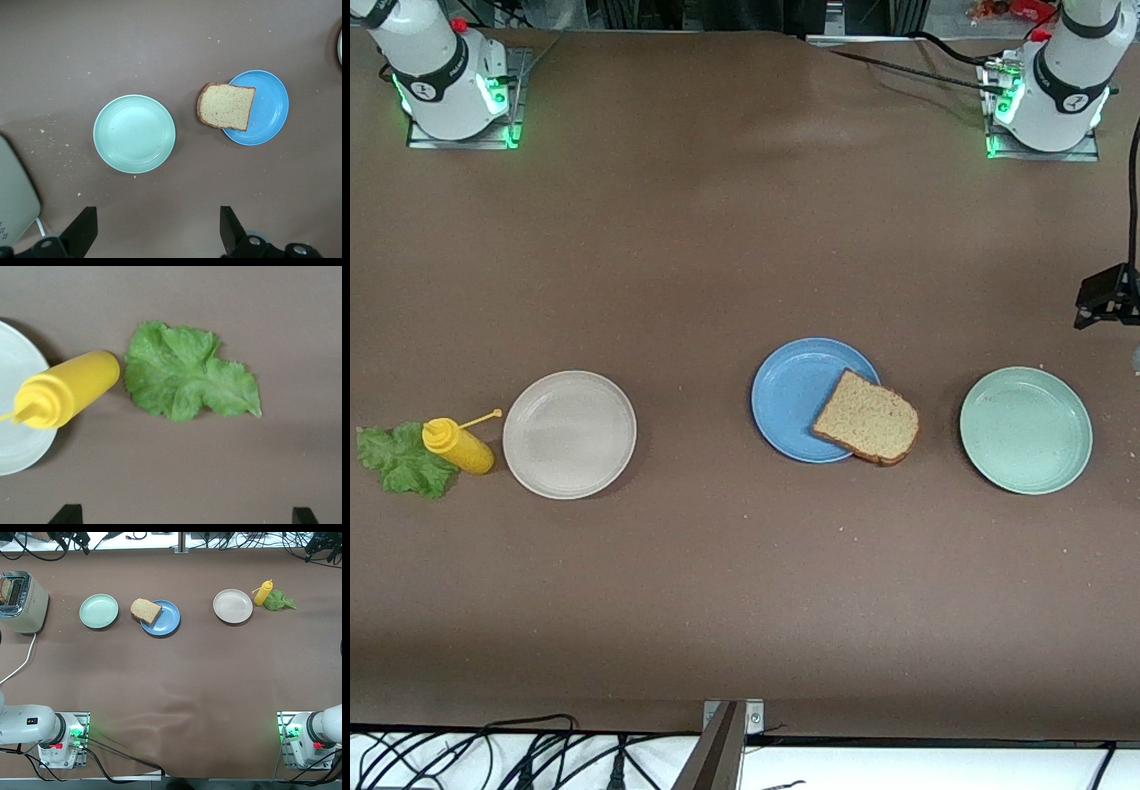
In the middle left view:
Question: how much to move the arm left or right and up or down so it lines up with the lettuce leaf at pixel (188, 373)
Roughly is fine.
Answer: I'd say 2 centimeters to the left and 4 centimeters up.

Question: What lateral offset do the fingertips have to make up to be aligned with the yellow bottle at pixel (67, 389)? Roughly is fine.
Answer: Should be 11 centimeters to the left.

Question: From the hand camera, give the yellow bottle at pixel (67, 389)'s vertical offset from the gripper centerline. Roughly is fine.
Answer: Move 4 centimeters up.

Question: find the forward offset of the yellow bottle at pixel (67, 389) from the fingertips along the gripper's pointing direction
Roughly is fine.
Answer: 14 centimeters or so.

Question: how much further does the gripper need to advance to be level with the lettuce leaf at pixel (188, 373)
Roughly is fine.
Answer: It's 25 centimeters.

